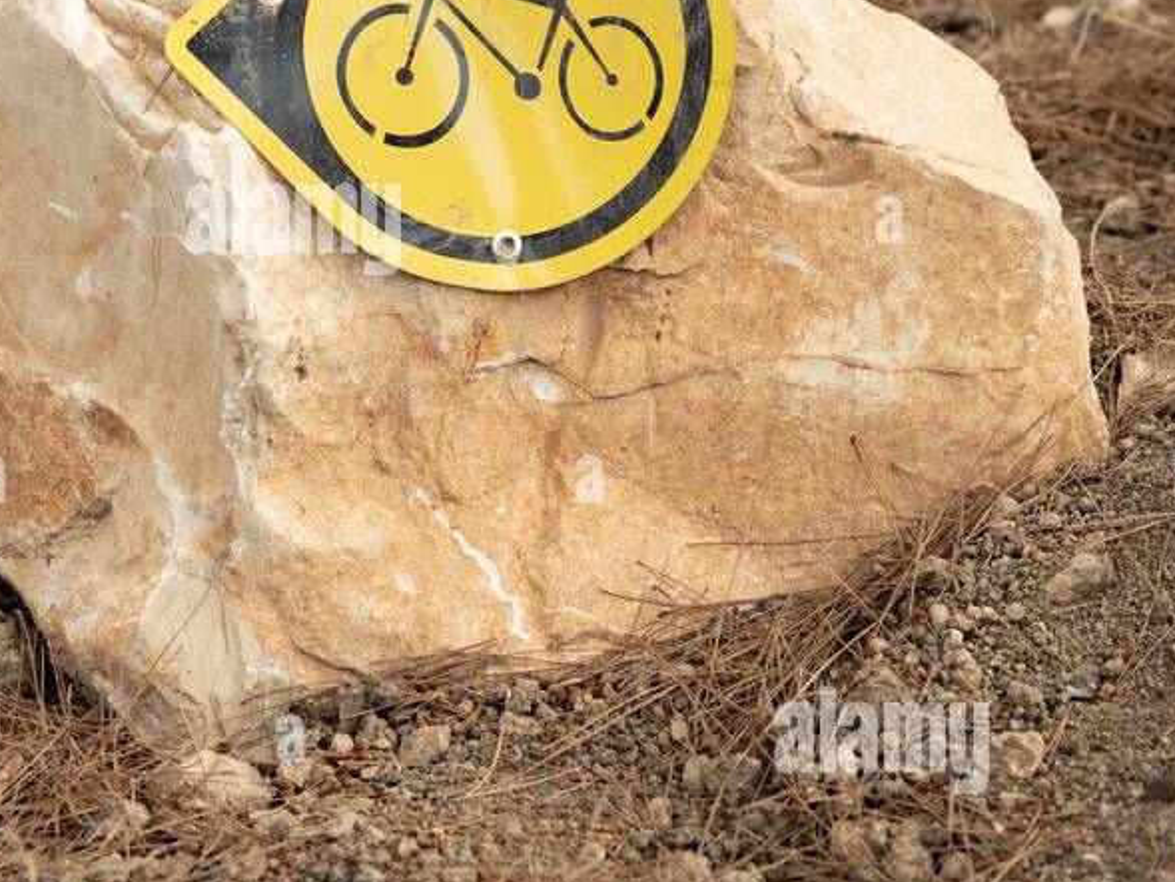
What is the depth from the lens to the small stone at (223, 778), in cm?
236.3
